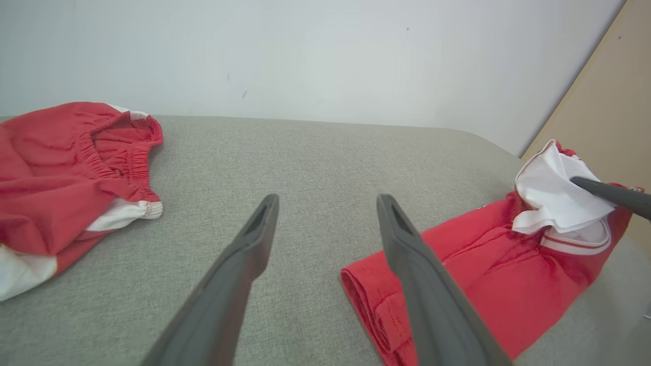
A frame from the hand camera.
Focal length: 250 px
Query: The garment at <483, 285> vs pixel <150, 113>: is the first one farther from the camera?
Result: No.
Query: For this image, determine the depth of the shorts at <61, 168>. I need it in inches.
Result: 8.4 inches.
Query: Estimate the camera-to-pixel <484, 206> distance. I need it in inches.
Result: 12.6 inches.
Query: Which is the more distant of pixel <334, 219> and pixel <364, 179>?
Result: Pixel <364, 179>.
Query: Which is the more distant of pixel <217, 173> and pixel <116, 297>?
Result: Pixel <217, 173>.
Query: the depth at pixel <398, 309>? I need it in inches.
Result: 7.1 inches.
